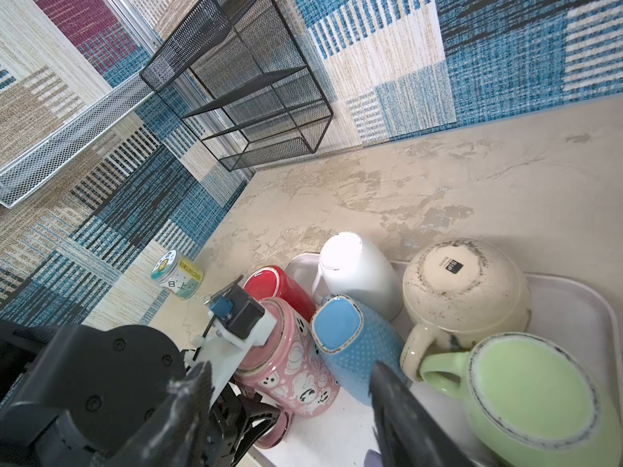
Input: In image terms, is the tray at column 573, row 303 left of the end effector?
Output: Nope.
Input: Estimate how much forward motion is left before the fingertips draw level with the tray at column 573, row 303. (in m) Leave out the unit.
Output: 0.128
